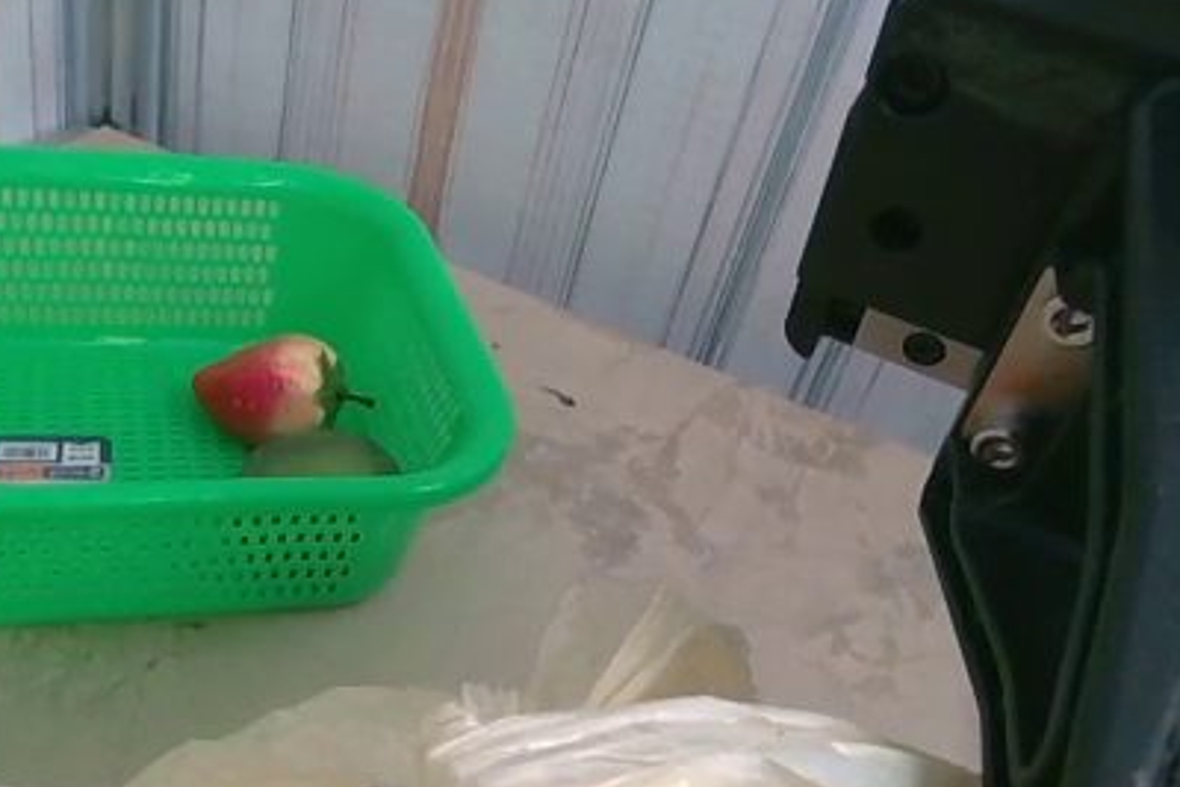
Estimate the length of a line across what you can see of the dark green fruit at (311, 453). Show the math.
True span ≈ 5.8 cm
Opposite edges: (251, 455), (387, 451)
Span in pixels = sqrt((387 - 251)^2 + (455 - 451)^2) = 136 px
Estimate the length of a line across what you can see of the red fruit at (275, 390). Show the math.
True span ≈ 6.4 cm
Opposite edges: (216, 418), (336, 362)
Span in pixels = sqrt((336 - 216)^2 + (418 - 362)^2) = 132 px
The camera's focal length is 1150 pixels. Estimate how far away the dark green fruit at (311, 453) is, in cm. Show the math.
Depth = focal length * true span / span in pixels = 1150 * 5.8 / 136 = 49.0 cm
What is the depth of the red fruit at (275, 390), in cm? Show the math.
Depth = focal length * true span / span in pixels = 1150 * 6.4 / 132 = 55.8 cm
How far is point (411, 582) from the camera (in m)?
0.52
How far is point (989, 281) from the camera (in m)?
0.14
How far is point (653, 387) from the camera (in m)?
0.69
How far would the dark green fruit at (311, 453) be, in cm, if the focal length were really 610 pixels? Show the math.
Depth = focal length * true span / span in pixels = 610 * 5.8 / 136 = 26.0 cm
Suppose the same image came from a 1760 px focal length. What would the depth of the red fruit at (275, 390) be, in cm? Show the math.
Depth = focal length * true span / span in pixels = 1760 * 6.4 / 132 = 85.3 cm
